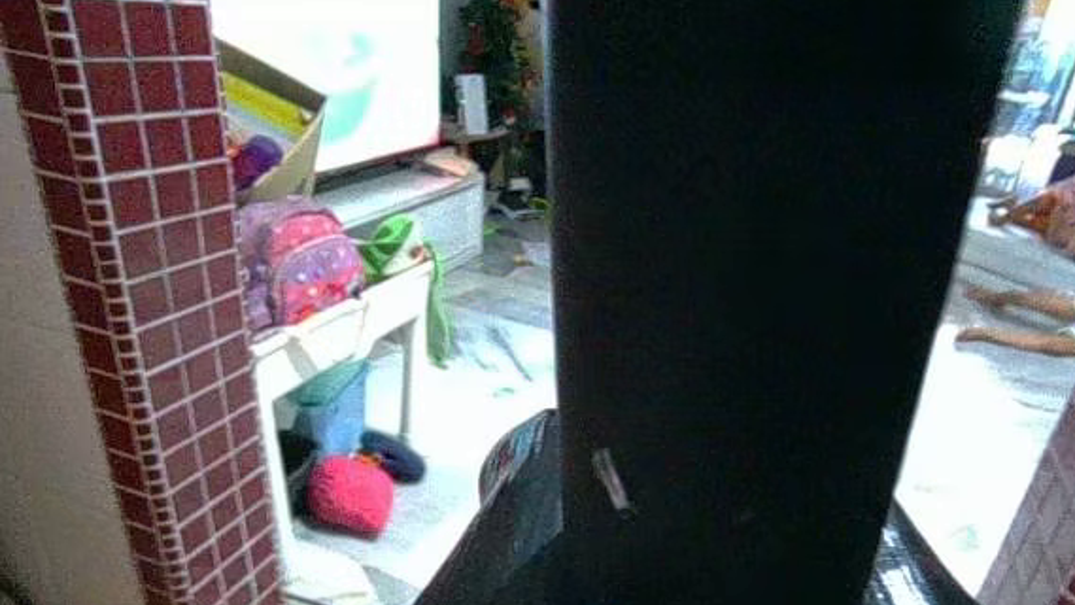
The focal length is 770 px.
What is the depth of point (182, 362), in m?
0.849
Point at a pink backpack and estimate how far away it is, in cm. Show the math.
Location: (305, 265)
Endpoints: (290, 197), (310, 314)
Size in the image = √((310 - 290)² + (314 - 197)²) = 119 px
True size ≈ 17.7 cm
Distance = focal length × true size / size in the image = 770 × 17.7 / 119 = 114.5 cm
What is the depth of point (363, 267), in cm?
126.2
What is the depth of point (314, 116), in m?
1.265
